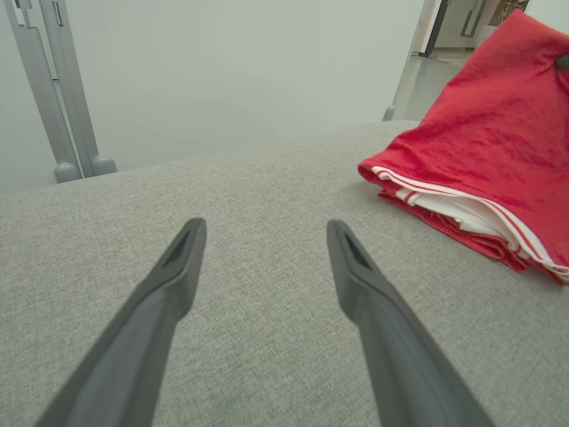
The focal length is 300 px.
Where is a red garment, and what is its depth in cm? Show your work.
Position in the image: (508, 144)
Endpoints: (458, 240), (563, 34)
Size in pixels = sqrt((563 - 458)^2 + (240 - 34)^2) = 231 px
Actual size: about 19.3 cm
Distance = focal length * actual size / size in pixels = 300 * 19.3 / 231 = 25.1 cm
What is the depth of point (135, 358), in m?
0.06
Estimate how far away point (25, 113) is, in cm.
49.5
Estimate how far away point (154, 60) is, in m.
0.56
